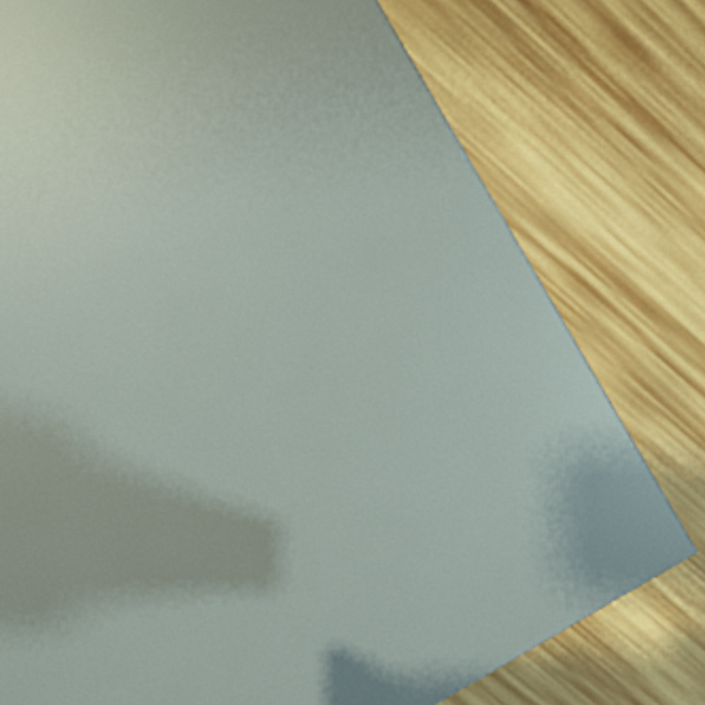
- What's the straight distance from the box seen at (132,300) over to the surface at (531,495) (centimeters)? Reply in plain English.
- A straight line from the box seen at (132,300) to the surface at (531,495) would be 11.1 centimetres long.
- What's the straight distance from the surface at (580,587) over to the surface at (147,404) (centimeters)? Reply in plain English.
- A straight line from the surface at (580,587) to the surface at (147,404) would be 12.1 centimetres long.
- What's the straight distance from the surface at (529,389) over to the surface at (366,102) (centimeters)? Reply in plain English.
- A straight line from the surface at (529,389) to the surface at (366,102) would be 8.0 centimetres long.
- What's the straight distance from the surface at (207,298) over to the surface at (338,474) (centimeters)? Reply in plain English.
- A straight line from the surface at (207,298) to the surface at (338,474) would be 5.5 centimetres long.
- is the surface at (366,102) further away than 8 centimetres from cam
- yes
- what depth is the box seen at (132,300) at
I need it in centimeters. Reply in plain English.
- Along the camera's viewing axis, the box seen at (132,300) is 19.4 centimetres out.
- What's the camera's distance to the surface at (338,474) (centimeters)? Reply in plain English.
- Measured from the camera, the surface at (338,474) is 20.3 centimetres away.
